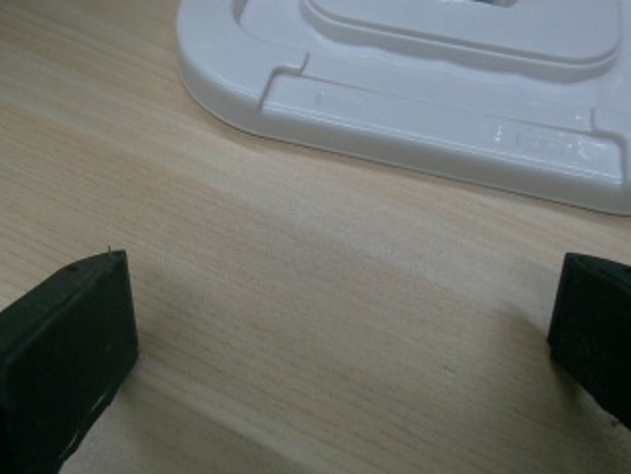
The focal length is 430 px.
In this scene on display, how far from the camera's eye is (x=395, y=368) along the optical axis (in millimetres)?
94

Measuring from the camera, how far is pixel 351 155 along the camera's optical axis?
0.119m

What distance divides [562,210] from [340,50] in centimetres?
7.7

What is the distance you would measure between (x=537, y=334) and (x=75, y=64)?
153 millimetres

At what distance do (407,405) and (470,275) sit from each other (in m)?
0.035

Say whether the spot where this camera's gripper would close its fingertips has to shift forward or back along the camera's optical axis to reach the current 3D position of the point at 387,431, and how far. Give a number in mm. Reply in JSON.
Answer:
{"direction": "back", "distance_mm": 24}

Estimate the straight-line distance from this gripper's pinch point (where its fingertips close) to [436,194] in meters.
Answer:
0.032

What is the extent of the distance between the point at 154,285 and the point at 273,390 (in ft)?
0.123

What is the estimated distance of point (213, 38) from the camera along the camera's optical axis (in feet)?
0.399

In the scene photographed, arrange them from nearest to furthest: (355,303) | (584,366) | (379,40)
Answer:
1. (584,366)
2. (355,303)
3. (379,40)

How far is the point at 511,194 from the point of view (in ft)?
0.382

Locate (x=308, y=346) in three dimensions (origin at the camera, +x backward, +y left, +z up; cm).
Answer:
(-9.6, 0.2, -2.4)

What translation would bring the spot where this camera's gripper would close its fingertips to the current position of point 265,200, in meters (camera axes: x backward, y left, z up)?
(0.000, 0.019, 0.016)

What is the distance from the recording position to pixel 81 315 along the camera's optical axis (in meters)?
0.063

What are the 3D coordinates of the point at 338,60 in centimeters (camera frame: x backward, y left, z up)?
(-12.2, -0.6, 5.0)

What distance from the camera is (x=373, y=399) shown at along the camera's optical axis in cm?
9.1

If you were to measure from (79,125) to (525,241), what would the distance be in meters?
0.127

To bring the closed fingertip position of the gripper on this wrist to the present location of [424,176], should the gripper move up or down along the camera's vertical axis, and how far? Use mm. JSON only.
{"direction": "up", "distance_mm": 23}

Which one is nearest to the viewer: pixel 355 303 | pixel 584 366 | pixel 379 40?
pixel 584 366

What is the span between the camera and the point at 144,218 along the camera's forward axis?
110 millimetres

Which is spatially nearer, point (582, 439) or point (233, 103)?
point (582, 439)

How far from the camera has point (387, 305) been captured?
0.331ft

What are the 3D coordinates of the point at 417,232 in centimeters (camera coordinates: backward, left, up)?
(-11.0, -2.6, 0.1)

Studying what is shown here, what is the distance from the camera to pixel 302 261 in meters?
0.105

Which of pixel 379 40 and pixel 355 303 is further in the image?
pixel 379 40

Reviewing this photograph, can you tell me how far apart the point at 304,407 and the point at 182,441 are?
0.084 ft

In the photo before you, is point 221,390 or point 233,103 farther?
point 233,103
